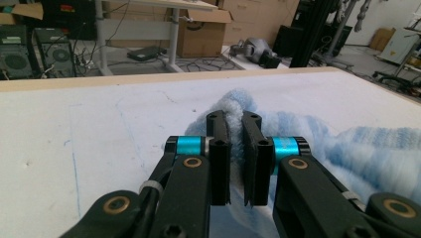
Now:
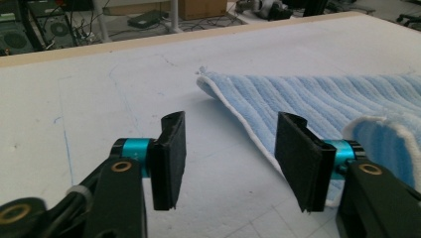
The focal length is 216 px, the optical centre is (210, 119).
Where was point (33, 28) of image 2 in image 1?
[35, 51]
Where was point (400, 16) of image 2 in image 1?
[375, 72]
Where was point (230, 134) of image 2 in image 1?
hidden
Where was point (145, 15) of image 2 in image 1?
[145, 49]
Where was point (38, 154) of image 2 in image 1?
[48, 172]
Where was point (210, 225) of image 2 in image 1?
out of view
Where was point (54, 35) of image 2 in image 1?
[54, 60]
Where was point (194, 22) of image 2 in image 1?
[190, 60]
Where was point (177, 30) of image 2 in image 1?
[174, 66]
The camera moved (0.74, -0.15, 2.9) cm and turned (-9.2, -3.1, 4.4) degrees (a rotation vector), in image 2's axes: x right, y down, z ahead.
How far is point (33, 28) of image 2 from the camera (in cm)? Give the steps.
In image 1: (35, 51)
Lens distortion: small
Corrected for the turn = (35, 51) rotated by (9.2, 3.1, -4.4) degrees = (38, 28)
Disparity in x = 38 - 33 = 5 px, too small to triangulate
Estimated depth ≈ 124.4 cm
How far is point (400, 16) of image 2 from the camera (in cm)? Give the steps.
In image 1: (375, 72)
Lens distortion: small
Corrected for the turn = (375, 72) rotated by (9.2, 3.1, -4.4) degrees = (399, 16)
Disparity in x = 399 - 400 = -1 px, too small to triangulate
Estimated depth ≈ 268.8 cm
